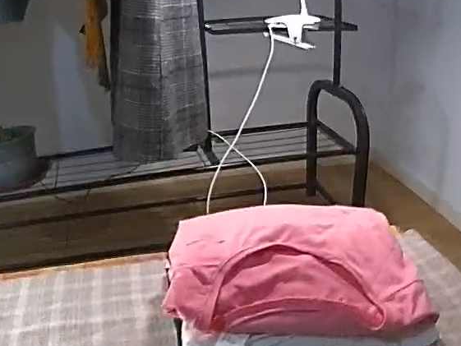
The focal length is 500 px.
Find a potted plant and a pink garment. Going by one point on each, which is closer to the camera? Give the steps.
Potted plant: pixel (9, 158), depth ≈ 109.5 cm
Pink garment: pixel (278, 269), depth ≈ 46.4 cm
Depths: 46.4 < 109.5
Closer to the camera: pink garment
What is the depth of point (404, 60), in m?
1.43
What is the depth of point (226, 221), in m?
0.55
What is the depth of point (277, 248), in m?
0.49
